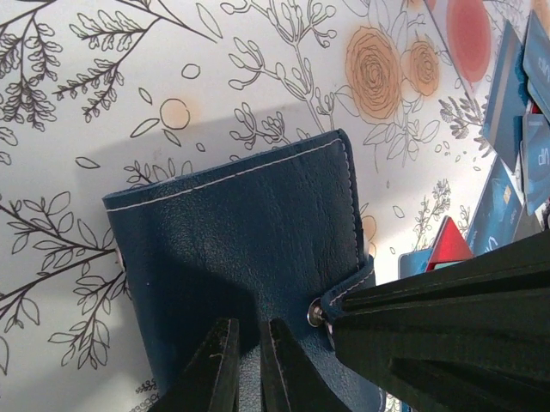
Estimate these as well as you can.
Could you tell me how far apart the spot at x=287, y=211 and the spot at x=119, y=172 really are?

around 4.6 centimeters

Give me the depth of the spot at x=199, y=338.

around 9.2 centimeters

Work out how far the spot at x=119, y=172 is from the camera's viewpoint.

around 9.2 centimeters

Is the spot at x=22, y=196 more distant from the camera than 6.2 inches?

no

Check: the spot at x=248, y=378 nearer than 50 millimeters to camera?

no

